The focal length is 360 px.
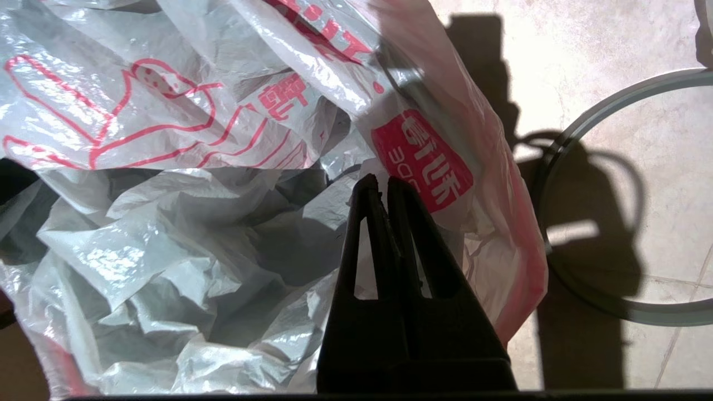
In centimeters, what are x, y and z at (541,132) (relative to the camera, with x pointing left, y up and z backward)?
(-18.8, 7.1, -36.6)

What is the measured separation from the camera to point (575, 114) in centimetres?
35.2

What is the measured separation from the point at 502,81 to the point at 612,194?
0.162m

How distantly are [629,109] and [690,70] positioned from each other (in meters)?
0.052

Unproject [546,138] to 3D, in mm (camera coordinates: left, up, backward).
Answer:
(-193, 65, -366)

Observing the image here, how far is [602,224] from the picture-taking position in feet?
1.237

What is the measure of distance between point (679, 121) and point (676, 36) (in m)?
0.075

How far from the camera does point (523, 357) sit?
45.0 cm

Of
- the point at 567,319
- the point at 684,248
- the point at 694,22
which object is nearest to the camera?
the point at 694,22

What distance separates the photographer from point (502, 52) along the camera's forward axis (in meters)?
0.353

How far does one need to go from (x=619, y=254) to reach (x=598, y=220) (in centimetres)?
4.6

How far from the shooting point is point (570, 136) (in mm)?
356

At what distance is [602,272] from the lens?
1.285 ft

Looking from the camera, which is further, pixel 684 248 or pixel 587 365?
pixel 587 365

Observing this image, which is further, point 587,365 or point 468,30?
point 587,365

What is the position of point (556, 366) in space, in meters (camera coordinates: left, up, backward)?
(-0.247, -0.204, -0.442)

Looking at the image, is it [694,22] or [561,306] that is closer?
[694,22]

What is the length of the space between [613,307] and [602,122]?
20.7 cm

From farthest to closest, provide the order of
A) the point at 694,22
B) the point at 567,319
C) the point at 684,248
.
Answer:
the point at 567,319, the point at 684,248, the point at 694,22

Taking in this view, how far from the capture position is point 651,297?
386 mm

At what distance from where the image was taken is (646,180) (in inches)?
13.91

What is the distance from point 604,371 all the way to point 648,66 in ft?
1.131

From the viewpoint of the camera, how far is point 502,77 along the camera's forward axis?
14.18 inches
